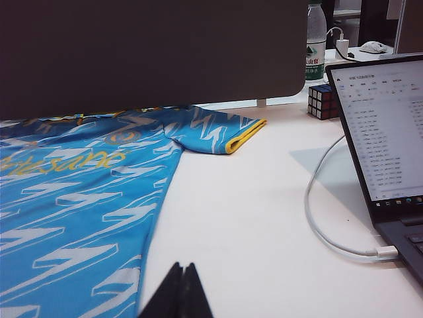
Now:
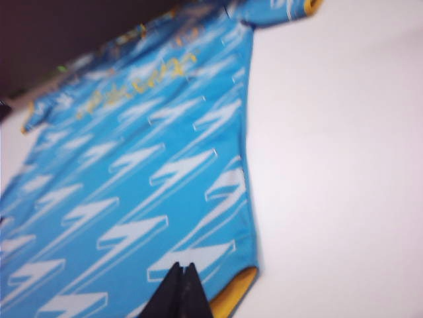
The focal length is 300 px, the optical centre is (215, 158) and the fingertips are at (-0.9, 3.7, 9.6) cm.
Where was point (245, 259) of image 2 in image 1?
out of view
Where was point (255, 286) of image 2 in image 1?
out of view
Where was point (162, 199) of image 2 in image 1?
[41, 286]
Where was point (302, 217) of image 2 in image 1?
out of view
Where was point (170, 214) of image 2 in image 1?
[45, 305]
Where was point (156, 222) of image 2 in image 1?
[24, 311]
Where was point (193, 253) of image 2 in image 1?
out of view
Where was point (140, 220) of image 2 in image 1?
[5, 305]
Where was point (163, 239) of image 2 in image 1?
out of view
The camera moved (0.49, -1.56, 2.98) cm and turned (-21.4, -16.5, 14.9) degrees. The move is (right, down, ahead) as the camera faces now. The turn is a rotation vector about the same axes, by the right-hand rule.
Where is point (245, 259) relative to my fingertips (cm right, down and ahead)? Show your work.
Same point in image 1: out of view, so can't triangulate
Depth ≈ 23.8 cm
Right of the camera = (x − centre x) × depth / focal length = (245 − 215) × 23.8 / 300 = 2.4 cm
Down from the camera = (y − centre y) × depth / focal length = (259 − 158) × 23.8 / 300 = 8.0 cm
Offset = (right, down, depth) − fingertips = (2.4, 8.0, 23.8) − (-0.9, 3.7, 9.6) = (3.3, 4.3, 14.2) cm
Is that point where the fingertips would close? no
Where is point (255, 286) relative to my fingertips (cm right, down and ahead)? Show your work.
Same point in image 1: out of view, so can't triangulate
Depth ≈ 22.9 cm
Right of the camera = (x − centre x) × depth / focal length = (255 − 215) × 22.9 / 300 = 3.1 cm
Down from the camera = (y − centre y) × depth / focal length = (286 − 158) × 22.9 / 300 = 9.8 cm
Offset = (right, down, depth) − fingertips = (3.1, 9.8, 22.9) − (-0.9, 3.7, 9.6) = (4.0, 6.1, 13.3) cm
Is that point where the fingertips would close? no
